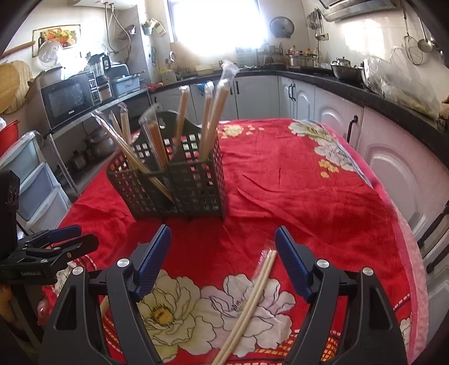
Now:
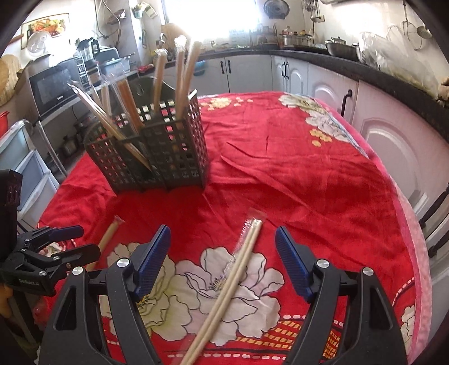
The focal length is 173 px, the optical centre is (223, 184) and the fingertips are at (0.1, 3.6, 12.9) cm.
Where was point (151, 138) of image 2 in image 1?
[177, 175]
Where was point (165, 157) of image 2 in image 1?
[189, 191]
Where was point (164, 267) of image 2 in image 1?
[190, 291]
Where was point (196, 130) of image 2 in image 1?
[218, 168]
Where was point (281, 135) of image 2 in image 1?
[292, 167]
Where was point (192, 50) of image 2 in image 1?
[218, 95]
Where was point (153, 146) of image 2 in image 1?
[178, 182]
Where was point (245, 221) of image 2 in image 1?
[261, 251]
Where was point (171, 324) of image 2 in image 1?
[197, 340]
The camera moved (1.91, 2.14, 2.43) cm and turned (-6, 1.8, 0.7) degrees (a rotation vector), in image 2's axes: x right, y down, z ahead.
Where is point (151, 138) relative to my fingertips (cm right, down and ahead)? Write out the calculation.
Same point in image 1: (177, 175)
Lens distortion: too large to triangulate
Depth by eye ≈ 19.1 cm
Right of the camera ≈ -8.7 cm
Down from the camera ≈ -5.6 cm
Offset = (right, down, depth) - fingertips = (-8.7, -5.6, 19.1) - (0.1, 3.6, 12.9) = (-8.8, -9.2, 6.2) cm
If I closed now, would that point be between the fingertips? no
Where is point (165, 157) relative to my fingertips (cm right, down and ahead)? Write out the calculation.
Same point in image 1: (189, 191)
Lens distortion: too large to triangulate
Depth by eye ≈ 21.2 cm
Right of the camera ≈ -7.4 cm
Down from the camera ≈ -3.5 cm
Offset = (right, down, depth) - fingertips = (-7.4, -3.5, 21.2) - (0.1, 3.6, 12.9) = (-7.5, -7.1, 8.3) cm
If I closed now, would that point be between the fingertips? no
